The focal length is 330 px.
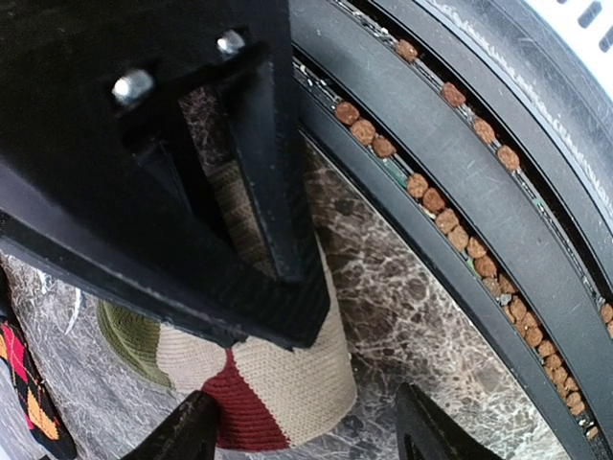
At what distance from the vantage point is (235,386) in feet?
0.28

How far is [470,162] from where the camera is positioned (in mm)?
91

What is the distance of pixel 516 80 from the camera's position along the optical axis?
0.258ft

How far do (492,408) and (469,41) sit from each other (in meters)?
0.13

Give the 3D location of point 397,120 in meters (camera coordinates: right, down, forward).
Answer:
(0.031, -0.034, 0.095)

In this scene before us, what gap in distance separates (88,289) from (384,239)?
8.5 centimetres

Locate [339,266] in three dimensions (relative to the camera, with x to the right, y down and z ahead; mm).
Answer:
(14, 12, 108)

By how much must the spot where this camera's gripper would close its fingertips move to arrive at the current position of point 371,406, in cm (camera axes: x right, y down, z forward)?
(2.5, 1.3, 2.0)

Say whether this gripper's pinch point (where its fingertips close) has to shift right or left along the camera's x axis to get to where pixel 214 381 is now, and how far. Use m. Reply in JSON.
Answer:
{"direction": "left", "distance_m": 0.027}

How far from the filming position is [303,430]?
8.1cm

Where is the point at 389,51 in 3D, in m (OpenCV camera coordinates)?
(0.029, -0.058, 0.092)

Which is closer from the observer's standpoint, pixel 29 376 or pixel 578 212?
pixel 578 212

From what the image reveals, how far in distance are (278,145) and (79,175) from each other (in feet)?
0.13

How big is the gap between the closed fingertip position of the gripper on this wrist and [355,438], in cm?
4.5

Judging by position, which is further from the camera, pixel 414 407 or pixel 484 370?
pixel 484 370

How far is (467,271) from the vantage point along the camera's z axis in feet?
0.31

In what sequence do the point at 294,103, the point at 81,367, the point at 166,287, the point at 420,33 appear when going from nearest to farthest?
the point at 166,287, the point at 294,103, the point at 420,33, the point at 81,367

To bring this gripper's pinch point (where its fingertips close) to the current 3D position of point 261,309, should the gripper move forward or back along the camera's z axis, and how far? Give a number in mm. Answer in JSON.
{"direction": "back", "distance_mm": 33}

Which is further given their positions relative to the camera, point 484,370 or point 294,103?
point 484,370

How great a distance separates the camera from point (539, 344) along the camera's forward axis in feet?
0.32

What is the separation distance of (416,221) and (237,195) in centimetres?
5.5

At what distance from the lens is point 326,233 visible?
10.8 cm

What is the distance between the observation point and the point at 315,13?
0.10 meters

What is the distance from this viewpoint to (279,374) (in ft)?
0.27

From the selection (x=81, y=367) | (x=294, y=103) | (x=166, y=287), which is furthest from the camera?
(x=81, y=367)

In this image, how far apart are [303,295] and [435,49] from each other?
0.08 metres

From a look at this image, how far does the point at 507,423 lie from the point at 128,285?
0.14 metres
